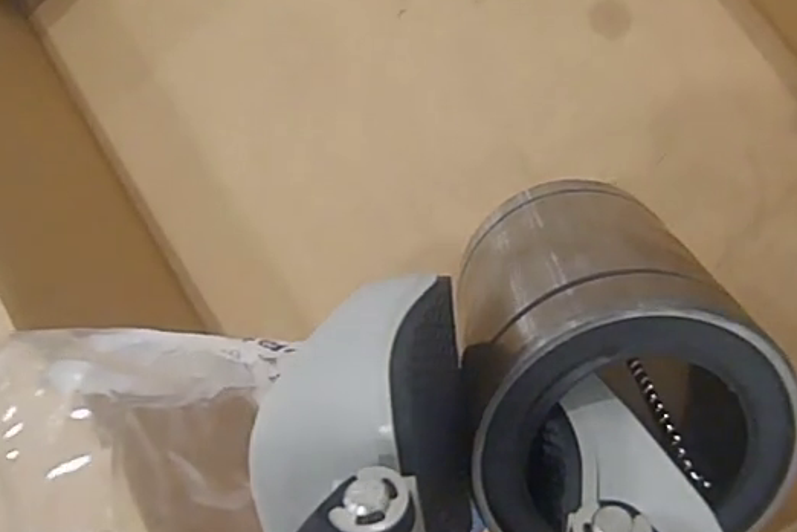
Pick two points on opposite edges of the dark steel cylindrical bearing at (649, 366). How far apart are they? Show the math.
Physical size ~ 5.1 cm
Opposite edges: (468, 384), (784, 353)
Size in the image = sqrt((784 - 468)**2 + (384 - 353)**2) = 318 px
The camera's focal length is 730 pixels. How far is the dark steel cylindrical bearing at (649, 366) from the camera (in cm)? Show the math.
Distance = focal length * physical size / size in the image = 730 * 5.1 / 318 = 11.7 cm
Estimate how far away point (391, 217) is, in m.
0.238
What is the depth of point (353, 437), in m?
0.107
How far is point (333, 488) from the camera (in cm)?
9.8
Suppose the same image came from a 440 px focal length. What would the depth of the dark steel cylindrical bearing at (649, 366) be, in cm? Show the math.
Distance = focal length * physical size / size in the image = 440 * 5.1 / 318 = 7.1 cm
